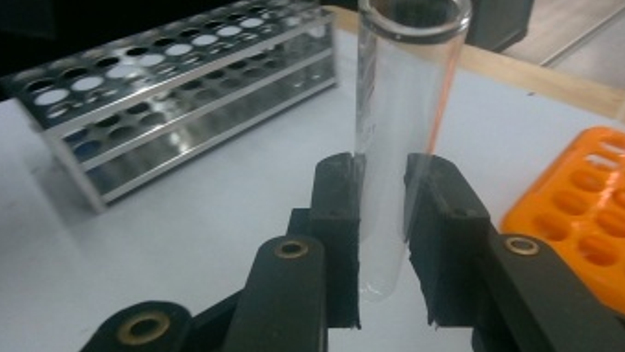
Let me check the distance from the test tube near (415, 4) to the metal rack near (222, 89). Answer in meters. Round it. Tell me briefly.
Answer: Straight line: 0.28 m.
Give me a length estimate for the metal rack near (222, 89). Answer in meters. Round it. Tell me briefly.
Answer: Roughly 0.23 m.
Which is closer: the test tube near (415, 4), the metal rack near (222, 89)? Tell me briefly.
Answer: Closer: the test tube
